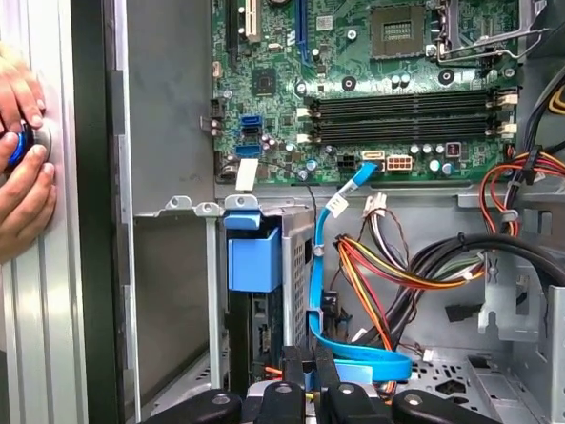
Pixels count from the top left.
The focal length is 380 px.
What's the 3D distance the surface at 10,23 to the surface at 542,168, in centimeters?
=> about 51.7 cm
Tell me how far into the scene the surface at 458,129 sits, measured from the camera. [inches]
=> about 11.2 in
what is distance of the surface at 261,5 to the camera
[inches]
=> about 12.7 in
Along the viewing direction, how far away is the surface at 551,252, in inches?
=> about 8.6 in
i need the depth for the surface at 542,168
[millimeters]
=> about 244 mm
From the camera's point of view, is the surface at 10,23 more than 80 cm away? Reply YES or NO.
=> NO
